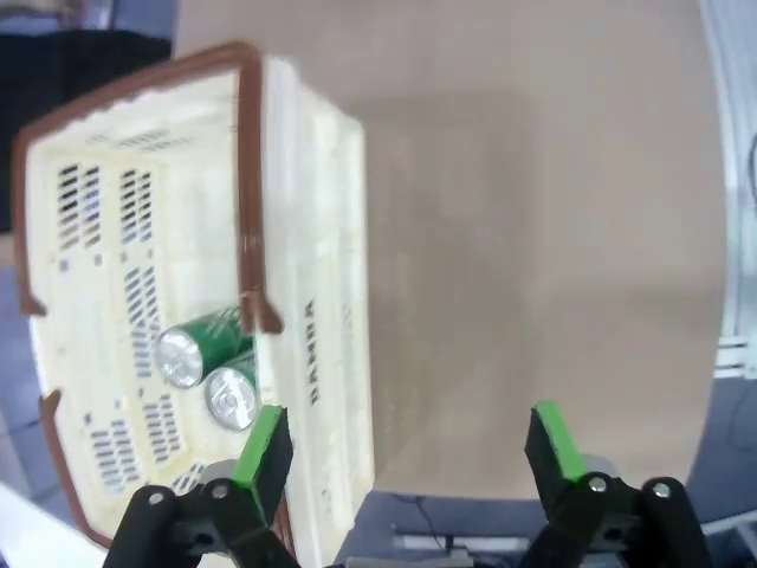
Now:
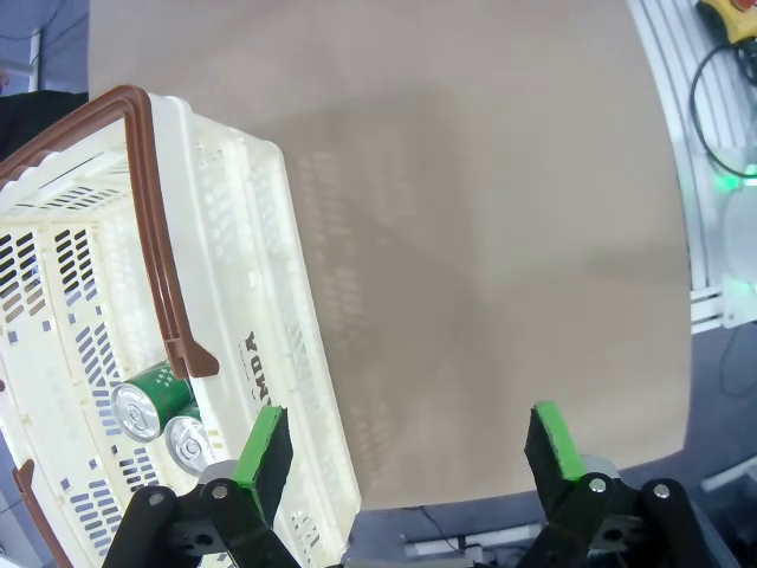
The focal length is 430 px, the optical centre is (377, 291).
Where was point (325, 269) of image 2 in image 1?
[385, 252]
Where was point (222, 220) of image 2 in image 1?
[306, 189]
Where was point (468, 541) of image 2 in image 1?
[456, 542]
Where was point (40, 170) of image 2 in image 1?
[131, 107]
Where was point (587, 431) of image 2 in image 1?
[600, 451]
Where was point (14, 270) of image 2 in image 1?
[76, 201]
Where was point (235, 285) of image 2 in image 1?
[307, 252]
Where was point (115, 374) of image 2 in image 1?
[156, 318]
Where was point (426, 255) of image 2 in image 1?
[483, 255]
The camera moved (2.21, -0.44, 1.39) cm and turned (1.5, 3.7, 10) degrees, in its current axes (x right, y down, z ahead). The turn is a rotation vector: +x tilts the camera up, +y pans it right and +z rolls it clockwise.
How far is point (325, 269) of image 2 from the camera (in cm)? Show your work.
Match in image 1: (385, 252)
Lens distortion: small
With the camera's turn undone = (385, 252) rotated by (-1.5, -3.7, -10) degrees = (351, 265)
Parallax in x = 351 - 325 = 26 px
Pixels from centre = 351 - 377 = -26 px
Depth = (focal length * move right - pixels from centre * move ahead) / parallax = (430 * 2.21 - (-26) * 1.39) / 26 = (950.3 - (-36.14)) / 26 = 986.44 / 26 = 37.9 cm
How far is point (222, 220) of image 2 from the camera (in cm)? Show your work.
Match in image 1: (306, 189)
Lens distortion: too large to triangulate
Depth by eye ~ 25.4 cm
